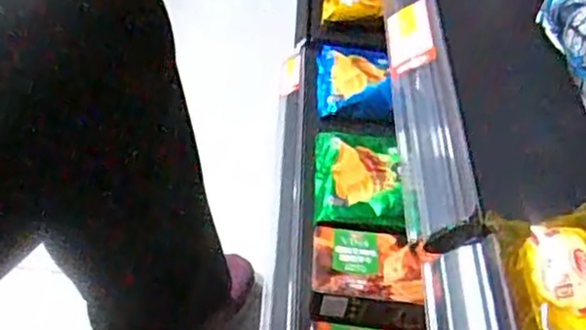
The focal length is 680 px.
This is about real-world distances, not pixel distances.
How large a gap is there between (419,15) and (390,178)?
0.979 feet

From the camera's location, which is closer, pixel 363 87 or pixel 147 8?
pixel 147 8

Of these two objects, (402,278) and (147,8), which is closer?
(147,8)

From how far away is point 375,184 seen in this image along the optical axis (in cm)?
84.7

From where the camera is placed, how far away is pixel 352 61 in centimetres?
102.5

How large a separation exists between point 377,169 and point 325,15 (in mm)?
382

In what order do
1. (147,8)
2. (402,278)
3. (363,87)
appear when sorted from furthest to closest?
(363,87) > (402,278) > (147,8)

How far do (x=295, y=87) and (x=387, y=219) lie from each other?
0.290 m

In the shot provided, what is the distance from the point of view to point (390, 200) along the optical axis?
2.718ft

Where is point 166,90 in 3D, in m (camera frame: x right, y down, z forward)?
(-0.092, -0.054, 0.491)

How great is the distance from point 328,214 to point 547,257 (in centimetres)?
47.7

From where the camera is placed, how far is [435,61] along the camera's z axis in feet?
1.793

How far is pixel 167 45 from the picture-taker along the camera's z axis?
0.467 metres

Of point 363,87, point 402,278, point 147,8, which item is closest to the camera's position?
point 147,8

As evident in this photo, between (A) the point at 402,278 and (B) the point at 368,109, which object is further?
(B) the point at 368,109

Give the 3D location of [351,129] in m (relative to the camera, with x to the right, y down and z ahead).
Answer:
(0.082, -0.049, 0.976)

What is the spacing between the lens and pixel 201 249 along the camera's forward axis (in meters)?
0.630

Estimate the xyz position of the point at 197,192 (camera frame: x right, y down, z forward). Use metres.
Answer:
(-0.084, 0.025, 0.592)

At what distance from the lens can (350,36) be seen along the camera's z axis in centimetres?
109.8

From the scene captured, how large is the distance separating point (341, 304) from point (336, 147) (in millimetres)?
239

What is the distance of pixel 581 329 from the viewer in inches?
12.84

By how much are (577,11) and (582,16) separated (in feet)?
0.035

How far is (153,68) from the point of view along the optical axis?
18.56 inches
